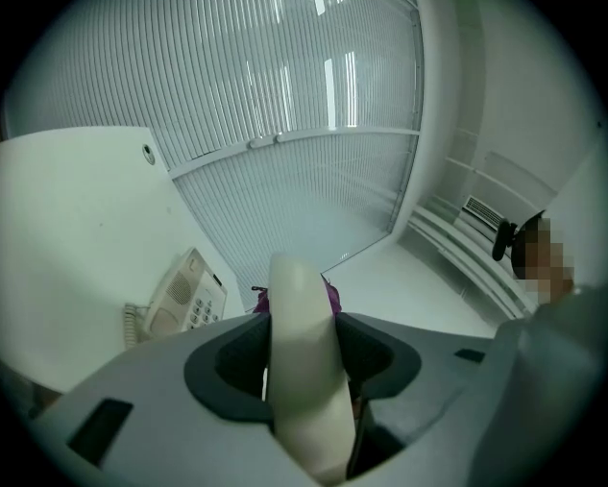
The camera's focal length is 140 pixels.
Pixel (300, 350) appears at a camera distance of 7.8cm.
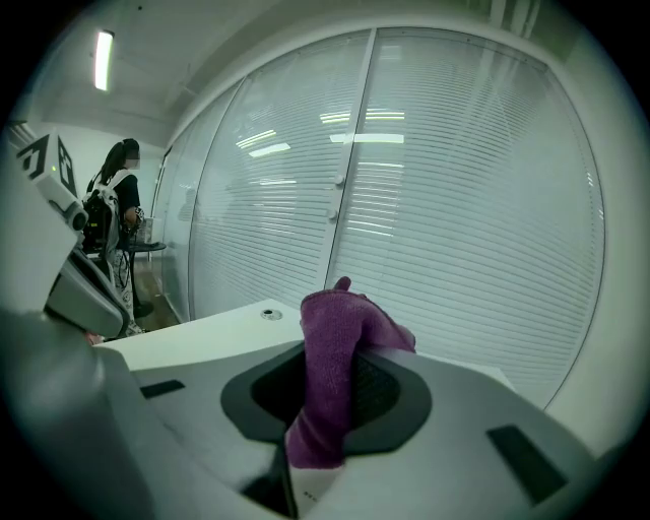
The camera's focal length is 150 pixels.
The cloth at pixel (330, 377) appears at a camera distance of 8.1cm.
